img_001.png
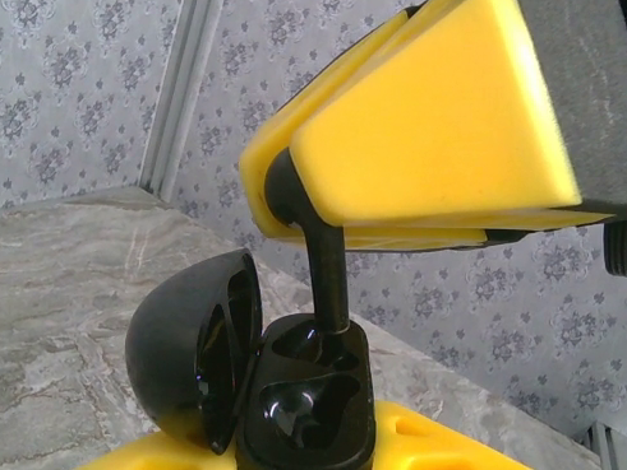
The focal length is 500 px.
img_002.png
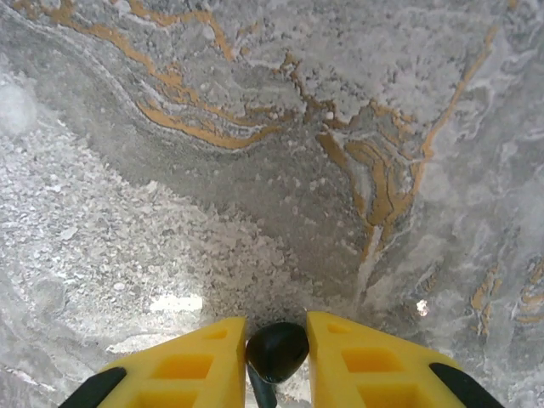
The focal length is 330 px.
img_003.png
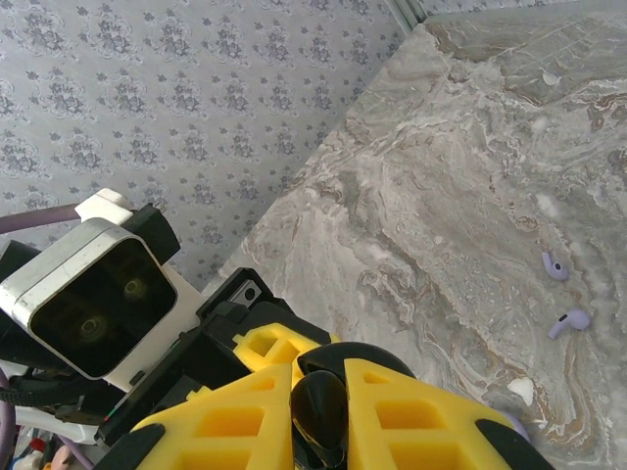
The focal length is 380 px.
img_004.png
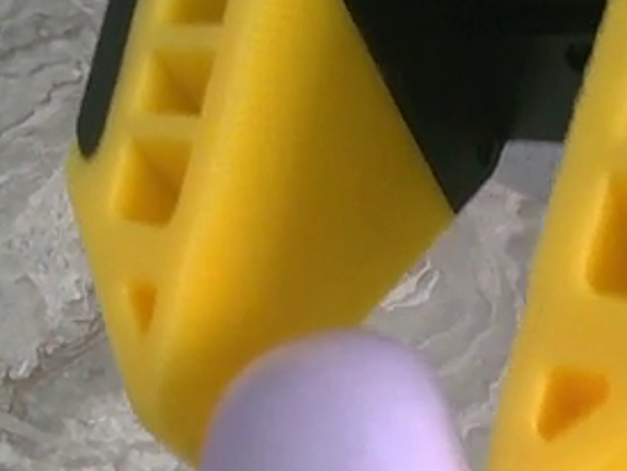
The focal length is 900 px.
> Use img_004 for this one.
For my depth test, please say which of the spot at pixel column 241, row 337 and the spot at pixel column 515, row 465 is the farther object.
The spot at pixel column 241, row 337.
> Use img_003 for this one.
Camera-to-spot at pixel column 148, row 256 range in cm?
13.7 centimeters.
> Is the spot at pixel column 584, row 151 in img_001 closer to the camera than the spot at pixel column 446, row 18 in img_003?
Yes.
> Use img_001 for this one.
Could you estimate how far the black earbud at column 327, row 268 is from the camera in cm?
8.2 centimeters.
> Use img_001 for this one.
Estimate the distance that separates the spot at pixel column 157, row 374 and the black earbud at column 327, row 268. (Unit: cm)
3.1 centimeters.
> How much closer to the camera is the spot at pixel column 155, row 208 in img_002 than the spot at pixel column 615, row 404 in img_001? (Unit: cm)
54.0 centimeters.
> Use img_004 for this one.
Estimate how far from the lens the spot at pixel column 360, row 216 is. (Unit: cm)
12.0 centimeters.
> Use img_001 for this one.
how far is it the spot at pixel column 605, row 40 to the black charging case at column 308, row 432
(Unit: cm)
8.0 centimeters.
